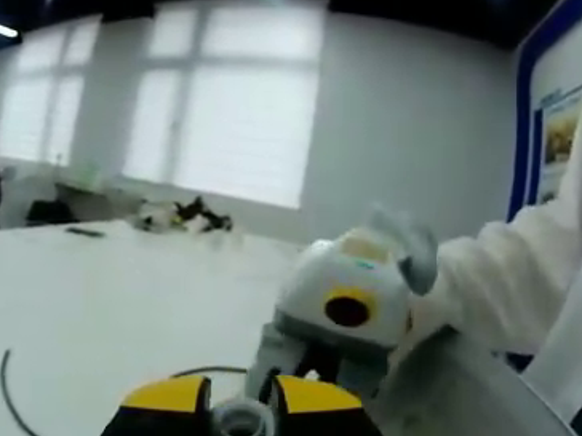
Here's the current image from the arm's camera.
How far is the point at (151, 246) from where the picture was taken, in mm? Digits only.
1243
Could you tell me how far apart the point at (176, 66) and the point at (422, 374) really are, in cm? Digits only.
264.7
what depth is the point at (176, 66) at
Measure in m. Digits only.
2.335
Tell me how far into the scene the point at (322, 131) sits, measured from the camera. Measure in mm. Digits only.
2247
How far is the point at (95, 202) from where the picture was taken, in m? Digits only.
2.044
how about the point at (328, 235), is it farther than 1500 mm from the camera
Yes.
